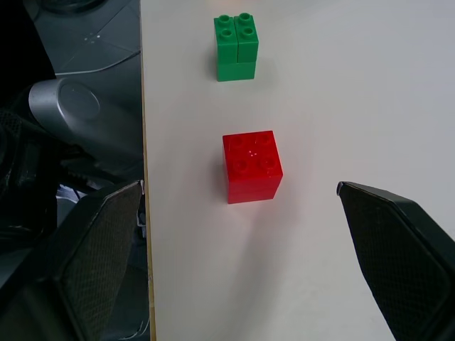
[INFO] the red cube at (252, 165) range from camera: 15.7 cm
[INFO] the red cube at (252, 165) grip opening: 3.1 cm
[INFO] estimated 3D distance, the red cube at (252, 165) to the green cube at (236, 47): 9.9 cm
